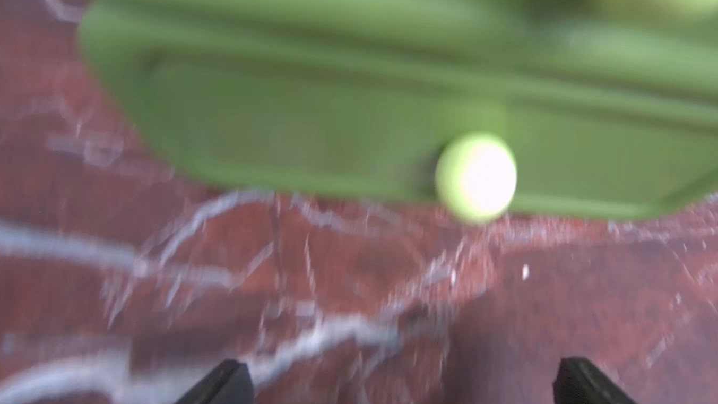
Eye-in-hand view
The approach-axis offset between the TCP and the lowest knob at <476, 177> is 0.02 metres.
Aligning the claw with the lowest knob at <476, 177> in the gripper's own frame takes 0.02 metres right and 0.05 metres up.
